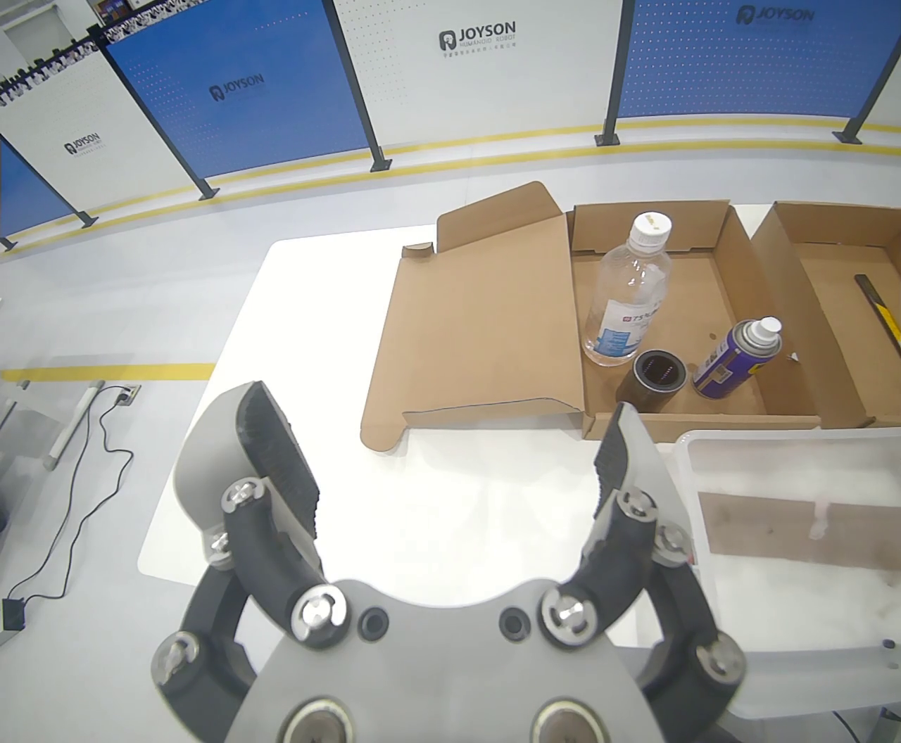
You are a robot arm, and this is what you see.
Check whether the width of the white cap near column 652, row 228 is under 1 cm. No.
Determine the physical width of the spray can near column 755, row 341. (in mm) 45 mm.
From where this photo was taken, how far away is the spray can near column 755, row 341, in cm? 29.4 cm.
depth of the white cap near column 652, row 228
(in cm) 27.1 cm.
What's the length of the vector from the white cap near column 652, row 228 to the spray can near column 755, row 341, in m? 0.146 m.
